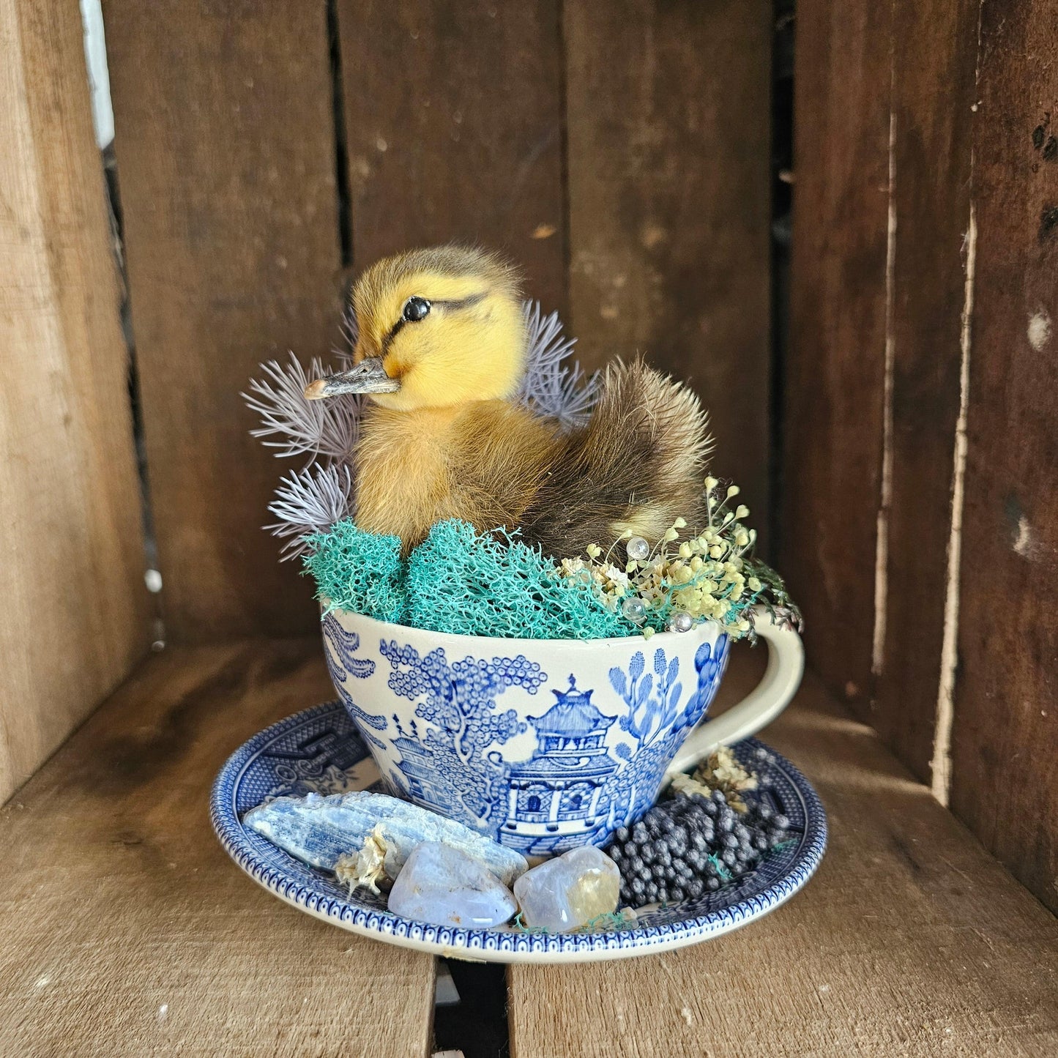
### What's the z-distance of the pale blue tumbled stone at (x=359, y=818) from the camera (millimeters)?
346

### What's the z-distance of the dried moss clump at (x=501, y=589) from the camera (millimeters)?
331

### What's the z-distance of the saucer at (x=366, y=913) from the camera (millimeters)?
309

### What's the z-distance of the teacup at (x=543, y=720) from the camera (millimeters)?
330

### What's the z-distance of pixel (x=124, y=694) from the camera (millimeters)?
461

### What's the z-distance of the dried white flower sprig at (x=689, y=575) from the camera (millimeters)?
330

